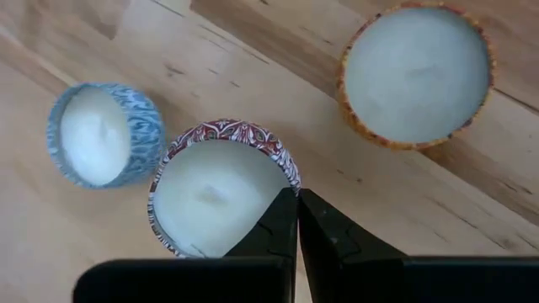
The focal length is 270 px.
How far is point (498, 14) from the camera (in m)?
0.131
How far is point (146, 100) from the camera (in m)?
0.161
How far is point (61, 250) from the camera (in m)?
0.216
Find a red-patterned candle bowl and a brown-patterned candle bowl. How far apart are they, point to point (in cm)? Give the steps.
Red-patterned candle bowl: at (227, 168), depth: about 11.4 cm
Brown-patterned candle bowl: at (416, 80), depth: about 11.1 cm
Difference across the image: about 8.6 cm
Depth difference = 11.4 - 11.1 = 0.3 cm
Distance = sqrt(difference across the image^2 + depth difference^2) = sqrt(8.6^2 + 0.3^2) = 8.6 cm
